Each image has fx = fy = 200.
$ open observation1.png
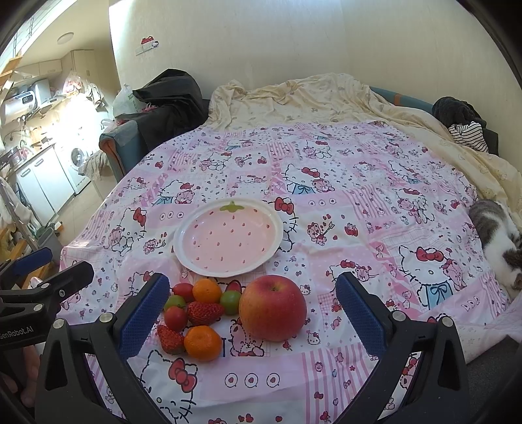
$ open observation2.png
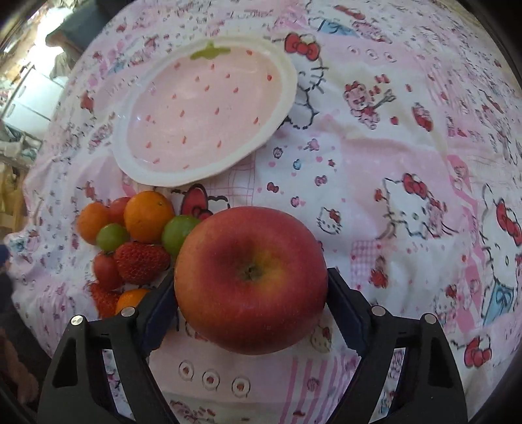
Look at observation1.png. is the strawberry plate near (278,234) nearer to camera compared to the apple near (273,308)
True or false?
false
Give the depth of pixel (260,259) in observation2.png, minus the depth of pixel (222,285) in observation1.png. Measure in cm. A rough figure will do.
-22 cm
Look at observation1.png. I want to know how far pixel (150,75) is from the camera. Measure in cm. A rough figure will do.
approx. 123 cm
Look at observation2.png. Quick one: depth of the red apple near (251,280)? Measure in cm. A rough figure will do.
approx. 7 cm
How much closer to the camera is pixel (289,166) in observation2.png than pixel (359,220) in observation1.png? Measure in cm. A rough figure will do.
19 cm
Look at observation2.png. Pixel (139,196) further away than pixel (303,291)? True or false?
true
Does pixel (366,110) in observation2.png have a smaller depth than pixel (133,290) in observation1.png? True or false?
true
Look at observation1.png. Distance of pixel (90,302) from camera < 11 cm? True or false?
false
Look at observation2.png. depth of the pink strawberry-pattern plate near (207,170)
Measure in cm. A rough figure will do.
approx. 15 cm
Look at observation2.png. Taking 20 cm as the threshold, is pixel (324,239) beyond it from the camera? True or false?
false
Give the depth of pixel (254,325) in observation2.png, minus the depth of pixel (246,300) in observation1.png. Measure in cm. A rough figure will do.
-15 cm
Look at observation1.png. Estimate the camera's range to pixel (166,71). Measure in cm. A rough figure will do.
approx. 113 cm
